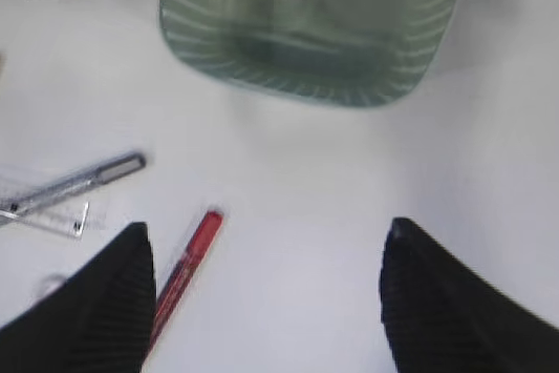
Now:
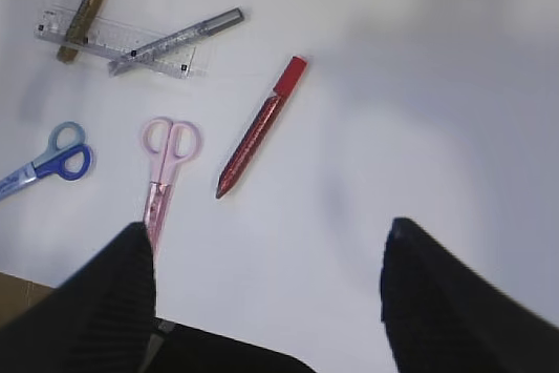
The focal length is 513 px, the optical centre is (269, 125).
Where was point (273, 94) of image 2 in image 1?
[185, 255]
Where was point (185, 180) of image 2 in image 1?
hidden
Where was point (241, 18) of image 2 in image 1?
[142, 165]
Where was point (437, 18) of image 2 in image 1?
[358, 170]
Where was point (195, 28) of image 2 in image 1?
[88, 179]
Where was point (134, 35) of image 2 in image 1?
[13, 184]
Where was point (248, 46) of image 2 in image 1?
[151, 196]
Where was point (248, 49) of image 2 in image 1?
[152, 199]
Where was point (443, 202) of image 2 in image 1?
[372, 368]
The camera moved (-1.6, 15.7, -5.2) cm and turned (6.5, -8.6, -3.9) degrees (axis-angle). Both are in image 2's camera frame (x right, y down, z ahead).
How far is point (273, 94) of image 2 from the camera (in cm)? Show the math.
In image 1: (185, 255)
Lens distortion: small
Corrected for the turn = (185, 255) rotated by (-6.5, 8.6, 3.9) degrees = (250, 313)
Shift in y = 313 - 94 = 219 px
Pixels from centre = 313 - 125 = 188 px
Depth = (focal length * move down - pixels from centre * move ahead) / shift = (513 * 15.7 - 188 * (-5.2)) / 219 = (8054.1 - (-977.6)) / 219 = 9031.7 / 219 = 41.2 cm
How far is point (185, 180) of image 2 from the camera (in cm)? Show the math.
In image 1: hidden, so can't triangulate
Depth ~ 43.3 cm
